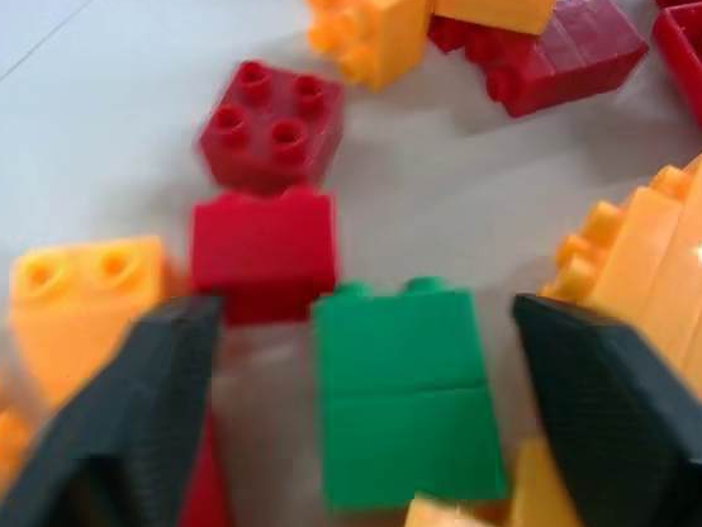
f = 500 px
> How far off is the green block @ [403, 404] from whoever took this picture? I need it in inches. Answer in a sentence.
The green block @ [403, 404] is at a depth of 3.5 inches.
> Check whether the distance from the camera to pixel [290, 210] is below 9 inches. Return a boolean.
True
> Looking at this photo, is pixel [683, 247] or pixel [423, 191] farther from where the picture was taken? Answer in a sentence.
Comparing pixel [423, 191] and pixel [683, 247], the more distant object is pixel [423, 191].
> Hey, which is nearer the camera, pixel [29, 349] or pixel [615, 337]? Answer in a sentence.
Looking at pixel [29, 349] and pixel [615, 337], what sits nearer the lens is pixel [615, 337].
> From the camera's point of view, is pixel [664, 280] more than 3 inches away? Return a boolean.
True
